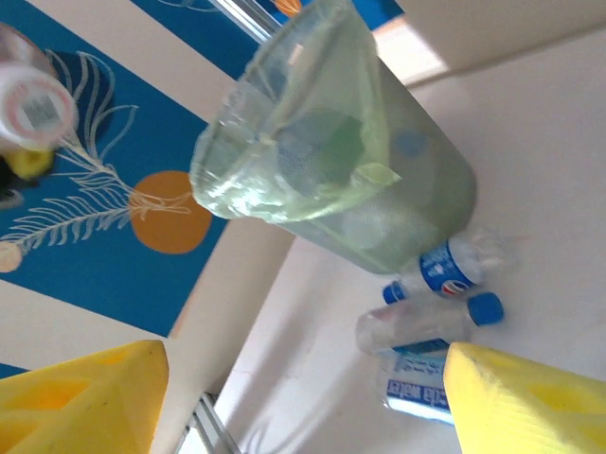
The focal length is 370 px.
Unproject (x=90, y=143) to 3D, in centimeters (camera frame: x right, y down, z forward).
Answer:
(-36.6, -14.5, 64.1)

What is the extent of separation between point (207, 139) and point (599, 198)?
0.456m

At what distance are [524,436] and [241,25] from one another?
832 millimetres

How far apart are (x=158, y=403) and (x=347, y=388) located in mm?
443

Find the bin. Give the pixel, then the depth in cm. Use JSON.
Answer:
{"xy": [331, 180], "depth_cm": 34.3}

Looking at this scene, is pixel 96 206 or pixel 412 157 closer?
pixel 412 157

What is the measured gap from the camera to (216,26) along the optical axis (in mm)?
730

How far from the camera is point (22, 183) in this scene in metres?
0.238

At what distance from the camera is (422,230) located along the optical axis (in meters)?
0.435

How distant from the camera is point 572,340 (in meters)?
0.320

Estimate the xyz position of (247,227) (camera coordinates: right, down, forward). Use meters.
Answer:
(-0.114, 0.001, 0.797)

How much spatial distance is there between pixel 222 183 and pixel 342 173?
112 mm

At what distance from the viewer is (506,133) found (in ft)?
1.595

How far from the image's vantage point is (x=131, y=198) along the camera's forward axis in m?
0.679

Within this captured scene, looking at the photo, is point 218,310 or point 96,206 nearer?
point 96,206

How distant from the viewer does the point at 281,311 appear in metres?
0.696

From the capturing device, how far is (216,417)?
2.289 feet
